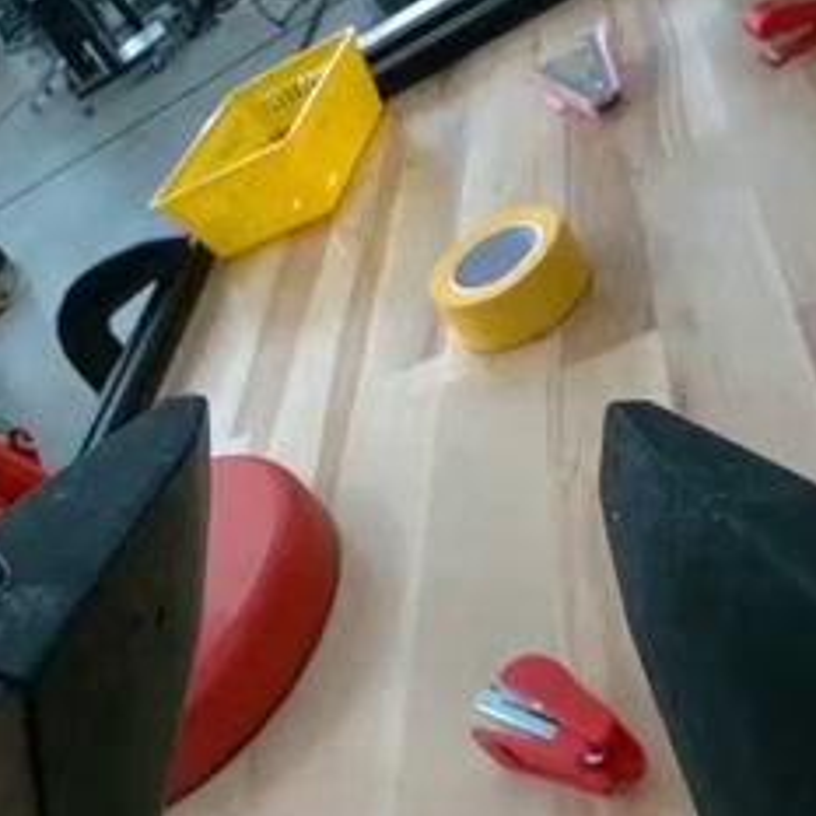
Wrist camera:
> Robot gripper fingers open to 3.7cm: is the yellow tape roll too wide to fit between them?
Yes
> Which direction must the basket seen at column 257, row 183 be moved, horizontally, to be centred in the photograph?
right
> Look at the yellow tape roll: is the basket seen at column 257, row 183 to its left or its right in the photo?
left
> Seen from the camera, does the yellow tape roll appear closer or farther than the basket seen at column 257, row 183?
closer
